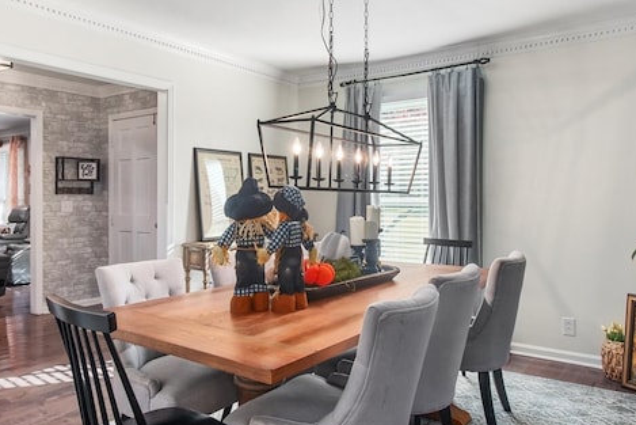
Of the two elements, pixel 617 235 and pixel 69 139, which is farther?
pixel 69 139

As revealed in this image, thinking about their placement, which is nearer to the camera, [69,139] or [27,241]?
[69,139]

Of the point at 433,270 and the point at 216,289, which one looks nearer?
the point at 216,289

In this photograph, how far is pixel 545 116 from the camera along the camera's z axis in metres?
4.14

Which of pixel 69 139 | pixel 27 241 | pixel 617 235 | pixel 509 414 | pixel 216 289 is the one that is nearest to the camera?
pixel 216 289

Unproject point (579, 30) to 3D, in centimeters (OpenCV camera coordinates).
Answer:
(192, -134, 395)

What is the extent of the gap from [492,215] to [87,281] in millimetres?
4461

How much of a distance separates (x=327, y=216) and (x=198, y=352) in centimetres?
388

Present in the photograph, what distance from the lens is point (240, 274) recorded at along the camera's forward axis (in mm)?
2148

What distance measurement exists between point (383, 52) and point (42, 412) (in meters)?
3.73

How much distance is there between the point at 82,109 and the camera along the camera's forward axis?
5945 millimetres

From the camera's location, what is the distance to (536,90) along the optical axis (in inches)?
164

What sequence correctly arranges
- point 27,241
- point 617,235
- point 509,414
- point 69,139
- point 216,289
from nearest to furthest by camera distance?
1. point 216,289
2. point 509,414
3. point 617,235
4. point 69,139
5. point 27,241

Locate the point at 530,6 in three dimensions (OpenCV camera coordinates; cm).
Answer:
(141, -137, 356)

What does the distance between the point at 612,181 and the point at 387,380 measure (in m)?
3.12

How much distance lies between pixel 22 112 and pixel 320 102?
10.2 ft

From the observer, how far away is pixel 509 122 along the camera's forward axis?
14.1 feet

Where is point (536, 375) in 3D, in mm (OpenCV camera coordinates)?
(1537, 1149, 3784)

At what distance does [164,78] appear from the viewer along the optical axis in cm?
419

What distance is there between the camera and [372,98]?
5.03 m

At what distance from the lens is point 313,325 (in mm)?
1966

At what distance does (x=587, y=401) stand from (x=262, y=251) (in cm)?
245

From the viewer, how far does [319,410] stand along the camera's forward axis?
1829mm
